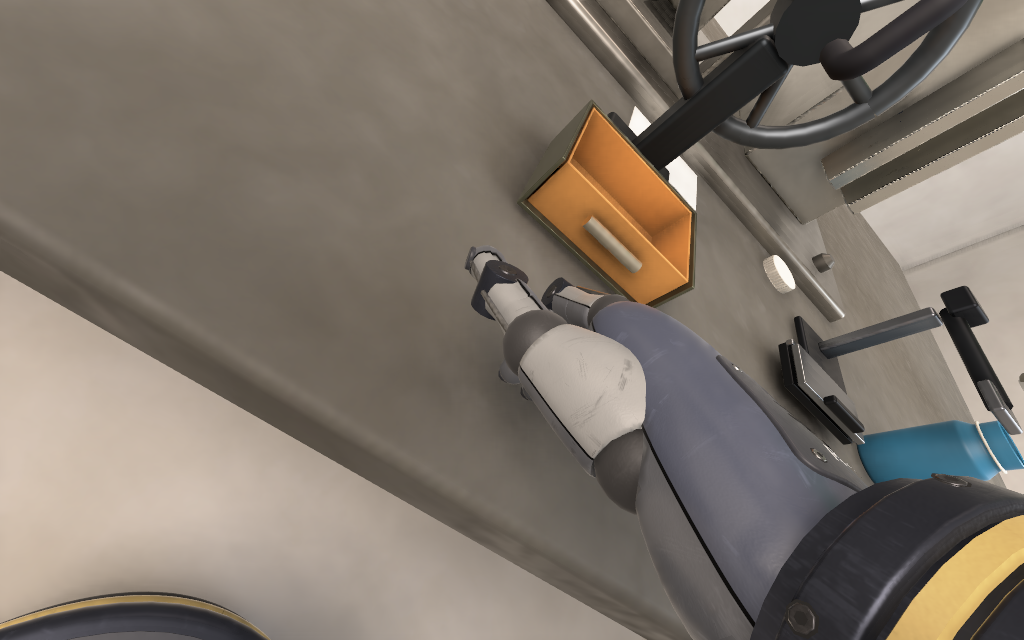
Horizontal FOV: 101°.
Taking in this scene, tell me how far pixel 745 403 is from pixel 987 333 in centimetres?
382.7

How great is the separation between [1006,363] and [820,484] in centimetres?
368.2

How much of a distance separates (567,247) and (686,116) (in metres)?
0.183

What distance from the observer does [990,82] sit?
19.92 inches

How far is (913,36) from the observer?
0.217 meters

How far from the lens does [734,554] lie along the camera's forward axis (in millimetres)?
65

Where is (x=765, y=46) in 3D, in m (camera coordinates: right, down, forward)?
(0.197, -0.213, 0.327)

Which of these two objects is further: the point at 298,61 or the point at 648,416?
the point at 298,61

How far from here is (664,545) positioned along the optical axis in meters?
0.076

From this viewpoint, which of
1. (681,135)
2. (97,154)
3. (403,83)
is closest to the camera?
(97,154)

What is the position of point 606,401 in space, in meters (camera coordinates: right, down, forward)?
(0.022, 0.019, 0.097)

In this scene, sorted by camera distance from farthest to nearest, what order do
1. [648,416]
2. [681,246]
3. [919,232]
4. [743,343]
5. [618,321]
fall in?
[919,232] > [743,343] > [681,246] > [618,321] > [648,416]

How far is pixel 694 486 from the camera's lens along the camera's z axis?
7.5 centimetres

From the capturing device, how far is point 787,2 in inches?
12.25

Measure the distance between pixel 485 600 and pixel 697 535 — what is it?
1050 millimetres

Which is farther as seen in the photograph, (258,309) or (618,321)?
(258,309)

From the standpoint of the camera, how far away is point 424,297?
22.3 centimetres

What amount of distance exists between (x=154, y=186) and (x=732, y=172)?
660 mm

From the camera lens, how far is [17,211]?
138 mm

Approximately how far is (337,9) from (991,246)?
4.304 m

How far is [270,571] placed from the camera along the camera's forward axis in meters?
0.734

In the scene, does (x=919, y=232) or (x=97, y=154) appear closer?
(x=97, y=154)

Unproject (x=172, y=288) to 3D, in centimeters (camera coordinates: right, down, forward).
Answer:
(-12.6, -1.2, 15.6)
